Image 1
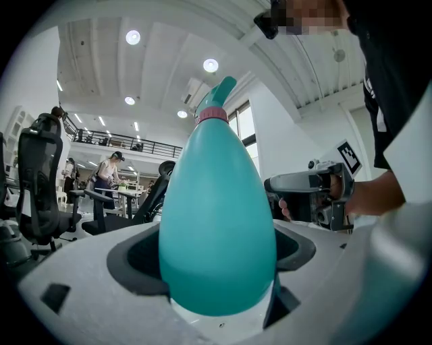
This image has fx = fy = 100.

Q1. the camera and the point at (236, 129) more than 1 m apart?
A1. yes

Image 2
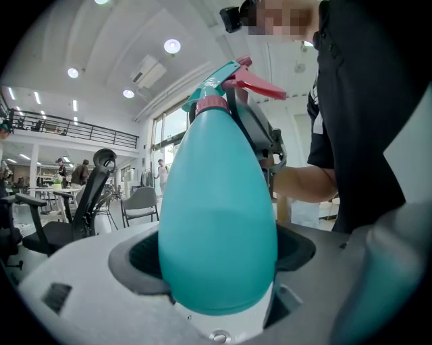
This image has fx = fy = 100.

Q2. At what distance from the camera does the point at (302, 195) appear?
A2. approx. 0.2 m

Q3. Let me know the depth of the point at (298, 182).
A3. approx. 0.2 m

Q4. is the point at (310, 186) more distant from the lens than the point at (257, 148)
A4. yes

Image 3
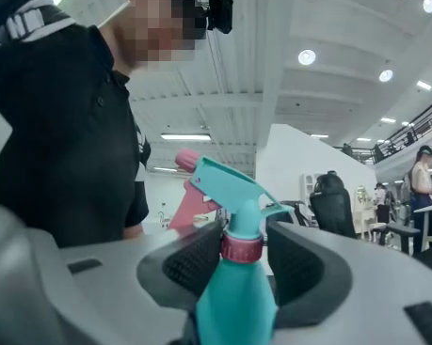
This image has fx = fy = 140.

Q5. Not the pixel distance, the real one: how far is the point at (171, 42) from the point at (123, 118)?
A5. approx. 0.2 m

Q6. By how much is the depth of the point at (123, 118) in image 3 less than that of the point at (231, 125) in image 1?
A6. 2.6 m

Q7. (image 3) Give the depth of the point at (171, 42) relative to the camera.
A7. approx. 0.2 m

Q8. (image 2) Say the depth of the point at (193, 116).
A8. approx. 0.1 m

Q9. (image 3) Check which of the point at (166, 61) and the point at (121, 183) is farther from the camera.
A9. the point at (121, 183)

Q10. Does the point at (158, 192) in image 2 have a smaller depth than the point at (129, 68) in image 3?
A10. no

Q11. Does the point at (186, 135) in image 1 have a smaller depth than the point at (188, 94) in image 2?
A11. no

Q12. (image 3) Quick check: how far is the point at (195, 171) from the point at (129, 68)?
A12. approx. 0.3 m

